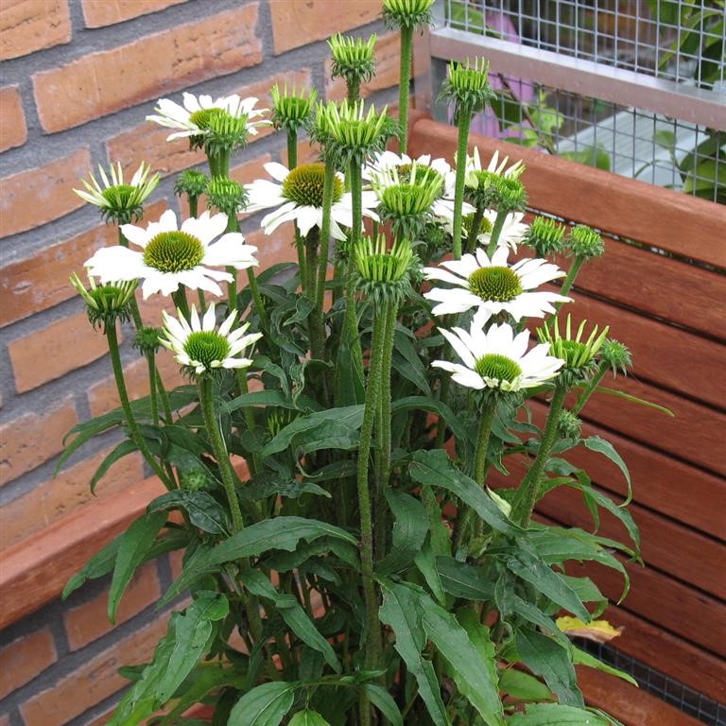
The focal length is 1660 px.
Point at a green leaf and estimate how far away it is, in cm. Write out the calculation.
Pixel: (253, 545)
Edges: (159, 602), (337, 527)
Size in the image = sqrt((337 - 159)**2 + (602 - 527)**2) = 193 px
Actual size ~ 11.8 cm
Depth = focal length * actual size / size in the image = 1660 * 11.8 / 193 = 101.5 cm
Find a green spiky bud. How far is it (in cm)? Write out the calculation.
Pixel: (352, 130)
Edges: (311, 129), (395, 131)
Size in the image = sqrt((395 - 311)**2 + (131 - 129)**2) = 84 px
Actual size ~ 4.8 cm
Depth = focal length * actual size / size in the image = 1660 * 4.8 / 84 = 94.9 cm
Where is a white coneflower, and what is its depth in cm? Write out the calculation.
Pixel: (176, 255)
Edges: (85, 263), (255, 248)
Size in the image = sqrt((255 - 85)**2 + (263 - 248)**2) = 171 px
Actual size ~ 10.3 cm
Depth = focal length * actual size / size in the image = 1660 * 10.3 / 171 = 100.0 cm
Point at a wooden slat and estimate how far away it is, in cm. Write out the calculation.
Pixel: (661, 350)
Edges: (574, 299), (725, 388)
Size in the image = sqrt((725 - 574)**2 + (388 - 299)**2) = 175 px
Actual size ~ 14.7 cm
Depth = focal length * actual size / size in the image = 1660 * 14.7 / 175 = 139.4 cm
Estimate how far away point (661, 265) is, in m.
1.371
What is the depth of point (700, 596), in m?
1.479
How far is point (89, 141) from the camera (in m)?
1.328
